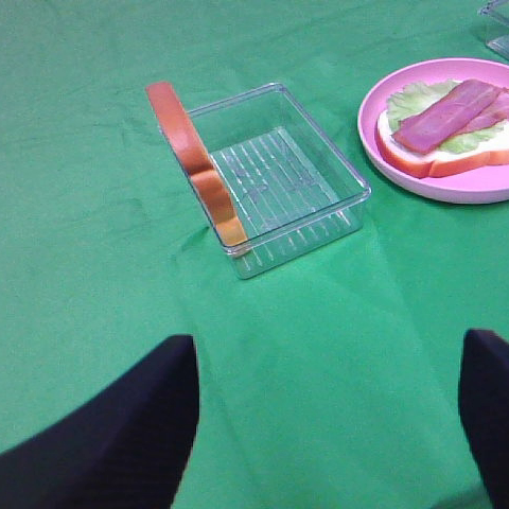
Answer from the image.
Would the test x < width / 2 evaluate to true for the sandwich?
Answer: no
Which side of centre would the sandwich appear on in a copy of this photo wrongly mirrored left-to-right twice, right or left?
Answer: right
